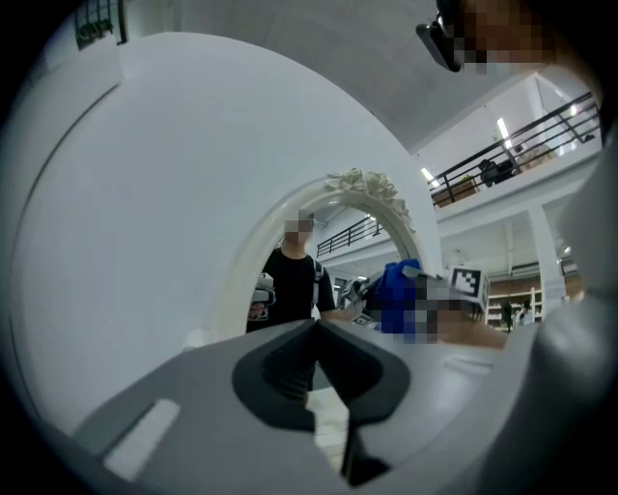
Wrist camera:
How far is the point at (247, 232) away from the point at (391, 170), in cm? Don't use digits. fifty-six centimetres
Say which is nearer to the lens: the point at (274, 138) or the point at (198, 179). the point at (198, 179)
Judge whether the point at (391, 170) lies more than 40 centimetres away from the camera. yep
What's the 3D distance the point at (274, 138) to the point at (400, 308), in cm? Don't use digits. forty-eight centimetres
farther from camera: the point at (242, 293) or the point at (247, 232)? the point at (247, 232)
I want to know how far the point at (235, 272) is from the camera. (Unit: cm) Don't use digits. eighteen centimetres
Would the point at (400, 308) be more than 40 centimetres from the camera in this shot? nope
